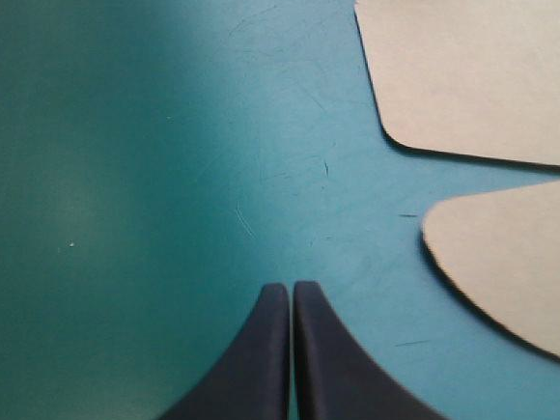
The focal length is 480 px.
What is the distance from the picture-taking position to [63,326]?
249 millimetres

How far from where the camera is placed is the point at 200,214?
267 mm

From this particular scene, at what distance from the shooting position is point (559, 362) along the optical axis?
220 millimetres

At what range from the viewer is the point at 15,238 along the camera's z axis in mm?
272

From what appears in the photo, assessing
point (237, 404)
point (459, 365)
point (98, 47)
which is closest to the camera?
point (237, 404)

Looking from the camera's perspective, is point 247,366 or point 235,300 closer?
point 247,366

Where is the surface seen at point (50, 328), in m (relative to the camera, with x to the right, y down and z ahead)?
(-0.117, 0.060, 0.249)

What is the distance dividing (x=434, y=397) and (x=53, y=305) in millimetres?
194

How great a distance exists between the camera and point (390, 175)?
0.26 meters

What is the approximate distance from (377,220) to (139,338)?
136mm

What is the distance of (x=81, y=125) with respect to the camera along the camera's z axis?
0.30m

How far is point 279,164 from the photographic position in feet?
0.90

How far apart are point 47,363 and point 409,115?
23.4cm

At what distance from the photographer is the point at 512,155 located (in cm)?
26.1

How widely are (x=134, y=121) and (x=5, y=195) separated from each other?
85 millimetres

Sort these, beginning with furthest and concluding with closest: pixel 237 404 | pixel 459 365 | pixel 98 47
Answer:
pixel 98 47 → pixel 459 365 → pixel 237 404

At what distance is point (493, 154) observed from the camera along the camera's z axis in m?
0.26

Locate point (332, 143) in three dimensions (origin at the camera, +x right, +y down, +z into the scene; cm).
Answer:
(3.1, -3.9, 27.6)

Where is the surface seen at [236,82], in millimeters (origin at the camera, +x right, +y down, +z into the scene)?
(-28, -81, 300)

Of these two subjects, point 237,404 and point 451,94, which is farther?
point 451,94

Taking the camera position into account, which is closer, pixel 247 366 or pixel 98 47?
pixel 247 366

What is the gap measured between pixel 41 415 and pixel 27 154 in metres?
0.15

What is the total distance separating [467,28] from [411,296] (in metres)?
0.18
